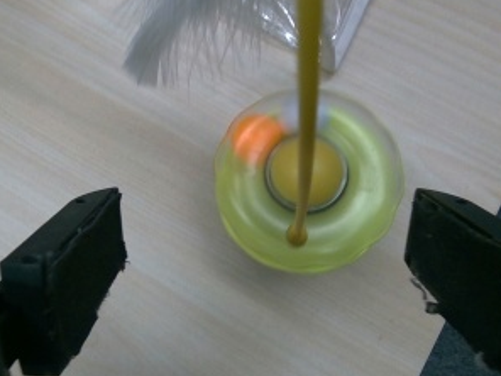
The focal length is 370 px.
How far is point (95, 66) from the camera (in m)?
0.238
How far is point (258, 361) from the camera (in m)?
0.210
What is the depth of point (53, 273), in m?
0.065
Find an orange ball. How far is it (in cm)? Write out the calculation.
Pixel: (256, 129)
Opposite edges: (240, 158), (268, 115)
Size in the image = sqrt((268 - 240)^2 + (158 - 115)^2) = 51 px
Real size: about 2.4 cm
Distance = focal length * real size / size in the image = 370 * 2.4 / 51 = 17.4 cm
